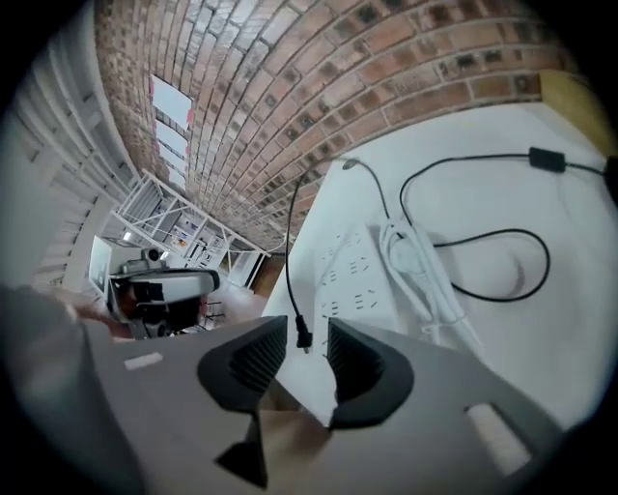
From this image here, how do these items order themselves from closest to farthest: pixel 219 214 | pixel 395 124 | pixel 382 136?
pixel 395 124
pixel 382 136
pixel 219 214

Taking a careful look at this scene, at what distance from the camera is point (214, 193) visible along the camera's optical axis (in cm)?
105.4

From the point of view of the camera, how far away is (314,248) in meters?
0.287

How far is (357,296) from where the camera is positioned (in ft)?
0.490

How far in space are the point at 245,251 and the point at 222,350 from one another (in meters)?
2.547

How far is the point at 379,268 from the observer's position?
0.479 feet

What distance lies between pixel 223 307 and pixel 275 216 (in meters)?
2.414

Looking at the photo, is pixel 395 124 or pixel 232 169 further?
pixel 232 169

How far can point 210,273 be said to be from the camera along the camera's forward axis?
15.1 centimetres

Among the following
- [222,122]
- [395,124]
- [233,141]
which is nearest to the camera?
[395,124]

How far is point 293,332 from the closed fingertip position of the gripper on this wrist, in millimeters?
135

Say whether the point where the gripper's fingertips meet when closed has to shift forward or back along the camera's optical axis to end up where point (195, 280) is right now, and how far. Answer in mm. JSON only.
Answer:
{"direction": "forward", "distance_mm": 23}

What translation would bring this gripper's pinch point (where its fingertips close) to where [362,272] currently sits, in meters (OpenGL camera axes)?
(0.069, 0.022, -0.051)

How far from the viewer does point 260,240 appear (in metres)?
1.685

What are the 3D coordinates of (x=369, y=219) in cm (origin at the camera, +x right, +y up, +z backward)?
(10.2, 4.2, -23.0)

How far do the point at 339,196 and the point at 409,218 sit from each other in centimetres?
17.9

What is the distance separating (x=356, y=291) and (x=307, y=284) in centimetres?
11.0

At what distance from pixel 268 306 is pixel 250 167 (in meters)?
0.674

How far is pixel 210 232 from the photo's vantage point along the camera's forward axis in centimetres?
238.6

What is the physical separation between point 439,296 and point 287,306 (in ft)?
0.737

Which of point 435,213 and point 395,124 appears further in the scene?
point 395,124

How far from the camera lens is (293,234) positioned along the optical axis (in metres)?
1.179

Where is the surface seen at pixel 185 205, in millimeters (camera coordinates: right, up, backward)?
(-1482, 482, -1441)

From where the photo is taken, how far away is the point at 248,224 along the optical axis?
1.384m

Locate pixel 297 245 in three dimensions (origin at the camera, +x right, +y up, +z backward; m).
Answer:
(-0.023, 0.000, -0.336)

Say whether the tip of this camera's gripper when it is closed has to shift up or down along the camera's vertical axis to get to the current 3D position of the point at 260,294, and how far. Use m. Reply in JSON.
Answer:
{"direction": "down", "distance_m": 0.592}

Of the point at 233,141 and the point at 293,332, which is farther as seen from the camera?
the point at 233,141
